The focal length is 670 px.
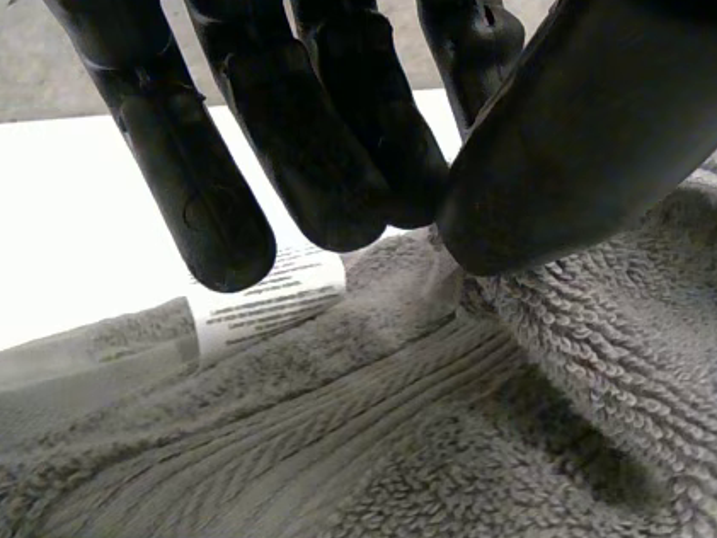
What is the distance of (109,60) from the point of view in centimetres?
12.2

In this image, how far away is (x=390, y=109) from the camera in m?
0.13

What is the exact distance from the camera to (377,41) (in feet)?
0.45

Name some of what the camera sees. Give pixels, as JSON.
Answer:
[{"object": "label", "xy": [269, 297]}]

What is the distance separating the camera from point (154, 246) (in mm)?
356

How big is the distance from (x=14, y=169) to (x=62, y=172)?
1.32 inches

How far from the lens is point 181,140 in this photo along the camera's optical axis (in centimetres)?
12.0

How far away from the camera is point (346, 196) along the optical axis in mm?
119

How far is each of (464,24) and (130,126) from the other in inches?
2.74

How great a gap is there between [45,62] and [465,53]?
1.911ft

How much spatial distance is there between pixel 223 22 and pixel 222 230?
0.04m

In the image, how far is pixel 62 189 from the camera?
0.45m

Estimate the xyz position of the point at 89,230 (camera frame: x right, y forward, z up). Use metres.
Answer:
(-0.145, 0.379, 0.021)

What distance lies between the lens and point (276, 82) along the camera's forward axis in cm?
12.5

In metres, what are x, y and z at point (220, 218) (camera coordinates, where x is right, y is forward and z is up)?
(-0.023, 0.117, 0.009)

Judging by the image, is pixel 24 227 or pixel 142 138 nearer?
pixel 142 138

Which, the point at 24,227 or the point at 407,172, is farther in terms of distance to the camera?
the point at 24,227

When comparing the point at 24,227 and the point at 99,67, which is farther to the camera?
the point at 24,227
